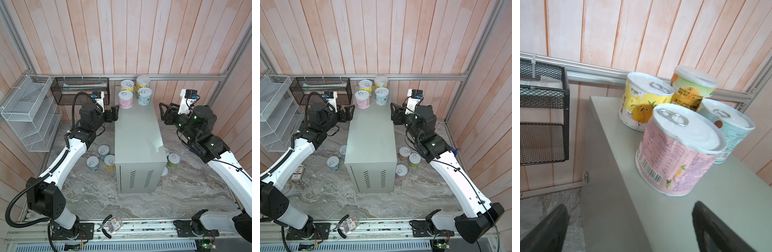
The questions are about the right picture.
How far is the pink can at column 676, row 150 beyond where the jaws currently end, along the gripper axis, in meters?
0.038 m.
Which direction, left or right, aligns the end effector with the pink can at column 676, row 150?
Right.
